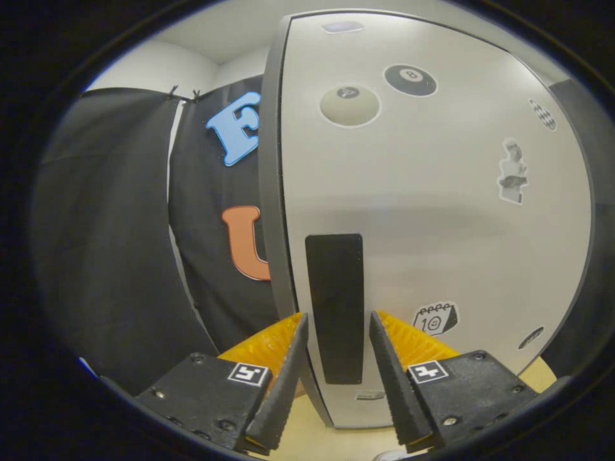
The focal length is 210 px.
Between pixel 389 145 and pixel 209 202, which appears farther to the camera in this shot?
pixel 209 202

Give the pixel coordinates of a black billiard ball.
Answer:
(409,80)

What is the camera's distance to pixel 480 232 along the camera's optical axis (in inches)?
4.48

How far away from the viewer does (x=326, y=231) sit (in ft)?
0.43

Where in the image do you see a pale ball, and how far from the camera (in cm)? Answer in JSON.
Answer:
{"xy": [349, 105], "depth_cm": 12.2}

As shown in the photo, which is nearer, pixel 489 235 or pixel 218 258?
pixel 489 235

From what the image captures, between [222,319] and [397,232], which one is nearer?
[397,232]

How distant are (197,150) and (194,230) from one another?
1.185 ft

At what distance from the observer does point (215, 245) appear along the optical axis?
58.2cm

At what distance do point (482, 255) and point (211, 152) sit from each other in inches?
31.90

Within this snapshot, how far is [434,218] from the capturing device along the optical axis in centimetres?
12.1

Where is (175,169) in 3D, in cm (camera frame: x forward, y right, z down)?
(66.2, -53.8, -27.7)

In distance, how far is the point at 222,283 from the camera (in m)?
0.57

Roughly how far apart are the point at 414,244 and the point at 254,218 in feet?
1.58

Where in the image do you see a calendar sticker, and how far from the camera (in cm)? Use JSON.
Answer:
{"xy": [436, 319], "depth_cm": 12.6}

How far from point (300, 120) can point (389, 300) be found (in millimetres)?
162

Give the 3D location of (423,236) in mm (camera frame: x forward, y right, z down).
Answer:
(123, 77, 5)

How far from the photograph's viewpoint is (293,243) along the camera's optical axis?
0.451ft

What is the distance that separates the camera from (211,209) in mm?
610

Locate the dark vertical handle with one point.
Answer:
(336, 307)

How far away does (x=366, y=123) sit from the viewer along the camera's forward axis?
12.1cm

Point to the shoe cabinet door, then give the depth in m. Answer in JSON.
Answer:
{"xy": [428, 210], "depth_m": 0.121}
